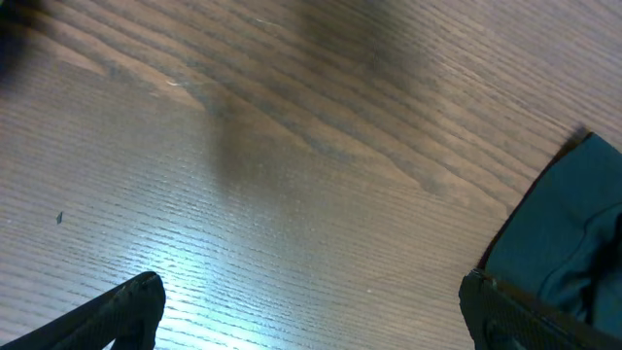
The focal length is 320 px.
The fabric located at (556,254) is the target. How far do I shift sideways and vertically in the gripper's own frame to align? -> Go 201mm to the right and 99mm down.
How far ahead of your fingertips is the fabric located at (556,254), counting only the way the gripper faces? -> The fabric located at (556,254) is 133mm ahead.
